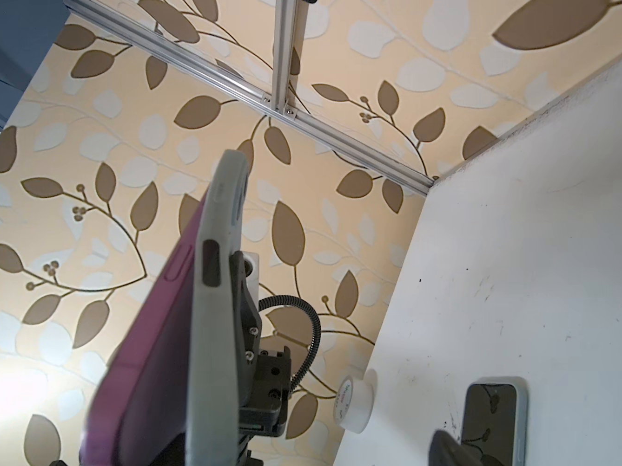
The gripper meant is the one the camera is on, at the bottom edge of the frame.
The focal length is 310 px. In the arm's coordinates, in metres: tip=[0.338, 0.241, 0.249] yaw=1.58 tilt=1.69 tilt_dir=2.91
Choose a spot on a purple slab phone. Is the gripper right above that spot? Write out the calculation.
Purple slab phone: pixel (143, 367)
Where the gripper would land: (308, 449)
Error right in the image ≈ 0.015 m, after correcting for the viewing angle (in raw pixels, the point is left of the landing spot)
Error up in the image ≈ -0.017 m, after correcting for the viewing angle (in raw pixels, the point is above the landing spot)
Image right, in the arm's axes = (cos(yaw), sin(yaw)) = (cos(1.58), sin(1.58)) = (-0.009, 1.000)
Image up, in the arm's axes = (-sin(yaw), cos(yaw)) = (-1.000, -0.009)
Move = error right * image right + error up * image up = 0.015 * (-0.009, 1.000) + (-0.017) * (-1.000, -0.009) = (0.017, 0.015) m
Goal = tip + move = (0.338, 0.241) + (0.017, 0.015) = (0.355, 0.256) m
Length of the move = sqrt(0.017^2 + 0.015^2) = 0.023 m
Lined up (within 0.02 m)? 0.023 >= 0.02, so no
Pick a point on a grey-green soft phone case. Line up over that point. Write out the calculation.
Grey-green soft phone case: pixel (211, 367)
Where the gripper would land: (308, 449)
Error right in the image ≈ 0.019 m, after correcting for the viewing angle (in raw pixels, the point is left of the landing spot)
Error up in the image ≈ -0.013 m, after correcting for the viewing angle (in raw pixels, the point is above the landing spot)
Image right, in the arm's axes = (cos(yaw), sin(yaw)) = (cos(1.58), sin(1.58)) = (-0.009, 1.000)
Image up, in the arm's axes = (-sin(yaw), cos(yaw)) = (-1.000, -0.009)
Move = error right * image right + error up * image up = 0.019 * (-0.009, 1.000) + (-0.013) * (-1.000, -0.009) = (0.013, 0.019) m
Goal = tip + move = (0.338, 0.241) + (0.013, 0.019) = (0.351, 0.260) m
Length of the move = sqrt(0.013^2 + 0.019^2) = 0.023 m
Already lined up (within 0.02 m)? 0.023 >= 0.02, so no
